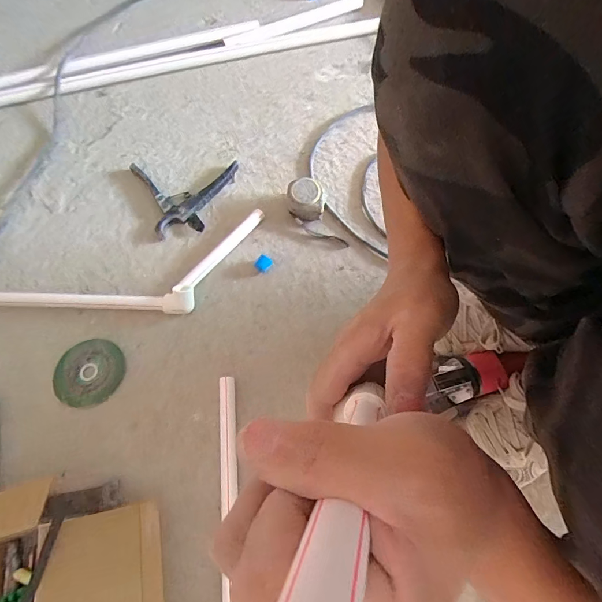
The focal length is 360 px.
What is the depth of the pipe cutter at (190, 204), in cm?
61.3
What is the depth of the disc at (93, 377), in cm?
49.8
